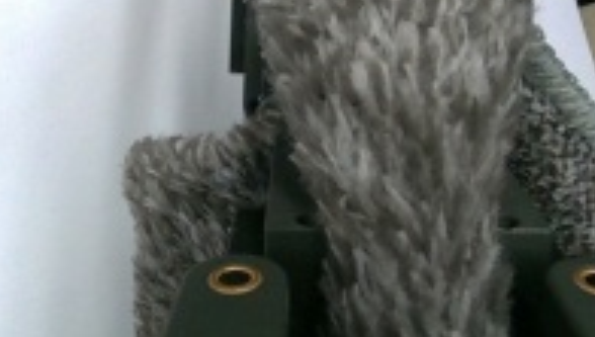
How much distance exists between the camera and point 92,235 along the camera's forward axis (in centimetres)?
24.8

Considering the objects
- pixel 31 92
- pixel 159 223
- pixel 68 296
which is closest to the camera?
pixel 159 223

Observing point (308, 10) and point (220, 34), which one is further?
point (220, 34)

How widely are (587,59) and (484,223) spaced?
0.226m

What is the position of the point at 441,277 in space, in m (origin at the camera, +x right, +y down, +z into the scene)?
(0.016, 0.012, 0.073)

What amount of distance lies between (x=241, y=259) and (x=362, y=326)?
1.6cm

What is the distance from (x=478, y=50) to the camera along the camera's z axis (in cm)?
7.9

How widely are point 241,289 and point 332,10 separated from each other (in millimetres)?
36

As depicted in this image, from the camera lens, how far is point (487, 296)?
74 millimetres

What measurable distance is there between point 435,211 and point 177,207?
0.209 feet

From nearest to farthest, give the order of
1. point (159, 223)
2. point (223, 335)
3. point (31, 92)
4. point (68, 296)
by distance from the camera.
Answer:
point (223, 335) < point (159, 223) < point (68, 296) < point (31, 92)

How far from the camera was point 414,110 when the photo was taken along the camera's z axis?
0.076m

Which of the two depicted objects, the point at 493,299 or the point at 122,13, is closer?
the point at 493,299

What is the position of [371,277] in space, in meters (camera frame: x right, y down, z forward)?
(0.009, 0.012, 0.076)

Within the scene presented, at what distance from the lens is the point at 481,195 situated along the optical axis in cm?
7.6

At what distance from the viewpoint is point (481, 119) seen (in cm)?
7.8

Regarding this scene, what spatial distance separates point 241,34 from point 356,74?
9.9 cm

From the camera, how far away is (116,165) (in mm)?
260

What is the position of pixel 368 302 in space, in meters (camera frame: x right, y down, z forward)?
(0.008, 0.015, 0.076)

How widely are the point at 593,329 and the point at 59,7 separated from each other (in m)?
0.276

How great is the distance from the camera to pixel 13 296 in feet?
0.789

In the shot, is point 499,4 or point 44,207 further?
point 44,207

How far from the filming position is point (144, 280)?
0.134m
